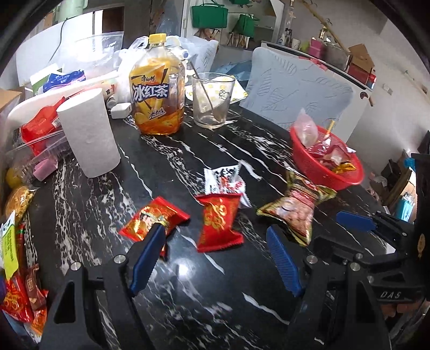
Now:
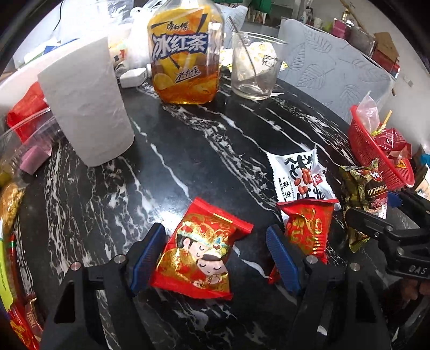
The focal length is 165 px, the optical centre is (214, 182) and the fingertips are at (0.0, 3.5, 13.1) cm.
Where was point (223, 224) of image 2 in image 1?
[167, 210]
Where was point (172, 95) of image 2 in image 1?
[147, 128]
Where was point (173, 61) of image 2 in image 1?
[146, 104]
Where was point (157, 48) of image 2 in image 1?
[135, 94]
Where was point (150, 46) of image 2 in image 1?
[131, 91]
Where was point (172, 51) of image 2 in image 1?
[146, 96]
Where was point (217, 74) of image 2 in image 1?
[178, 112]
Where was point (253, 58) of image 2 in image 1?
[209, 94]
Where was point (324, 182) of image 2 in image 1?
[242, 186]
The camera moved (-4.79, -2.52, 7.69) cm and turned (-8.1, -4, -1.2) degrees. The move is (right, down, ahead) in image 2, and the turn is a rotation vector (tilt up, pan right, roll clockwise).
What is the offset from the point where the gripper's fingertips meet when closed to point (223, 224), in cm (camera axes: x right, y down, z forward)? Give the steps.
Match in image 1: (167, 210)
Lens distortion: small
With the camera's turn undone = (167, 210) rotated by (8.1, 4, 1.2) degrees = (179, 185)
Parallax in x = 179 − 223 = -44 px
Pixels from centre = 179 − 214 = -35 px
Depth = (focal length × move right − pixels from centre × move ahead) ÷ parallax = (165 × (-4.79) − (-35) × 7.69) ÷ (-44) = (-790.35 − (-269.15)) ÷ (-44) = -521.2 ÷ (-44) = 11.8 cm
Right of the camera = (x − centre x) × depth ÷ focal length = (223 − 214) × 11.8 ÷ 165 = 0.6 cm
Down from the camera = (y − centre y) × depth ÷ focal length = (224 − 182) × 11.8 ÷ 165 = 3.0 cm
From the fingertips = (right, down, depth) − fingertips = (0.6, 3.0, 11.8) − (0.0, 3.5, 13.1) = (0.6, -0.5, -1.3) cm
Between the fingers? yes
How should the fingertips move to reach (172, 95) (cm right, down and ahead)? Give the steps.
Match in image 1: (147, 128)
Lens distortion: too large to triangulate
Depth by eye ≈ 20.2 cm
Right of the camera ≈ -5.8 cm
Down from the camera ≈ -12.1 cm
From the fingertips = (right, down, depth) − fingertips = (-5.8, -12.1, 20.2) − (0.0, 3.5, 13.1) = (-5.8, -15.6, 7.1) cm
Between the fingers? no
